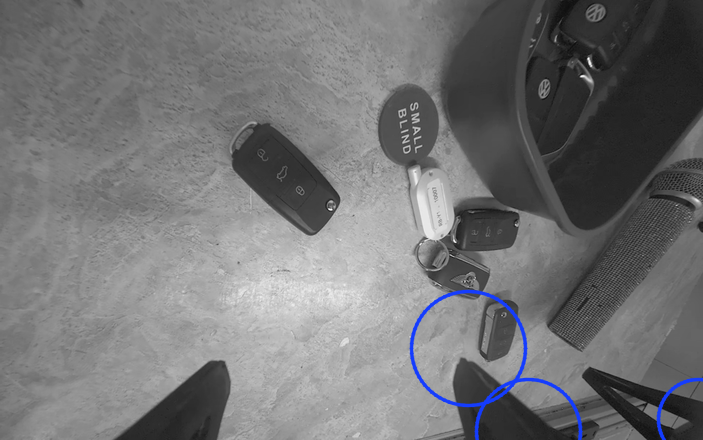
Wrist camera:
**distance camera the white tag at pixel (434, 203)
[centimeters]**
18

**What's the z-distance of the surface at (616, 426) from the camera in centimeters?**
47

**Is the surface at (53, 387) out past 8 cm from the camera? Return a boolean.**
true

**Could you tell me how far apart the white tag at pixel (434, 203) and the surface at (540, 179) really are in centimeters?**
6

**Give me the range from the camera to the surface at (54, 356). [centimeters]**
14

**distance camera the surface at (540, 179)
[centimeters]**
14

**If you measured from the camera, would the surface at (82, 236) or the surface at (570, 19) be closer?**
surface at (82, 236)

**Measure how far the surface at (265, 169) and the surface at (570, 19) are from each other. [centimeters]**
23

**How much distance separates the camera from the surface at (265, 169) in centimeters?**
13

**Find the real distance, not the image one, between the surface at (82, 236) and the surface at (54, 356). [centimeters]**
7

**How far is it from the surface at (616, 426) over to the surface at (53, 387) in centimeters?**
81

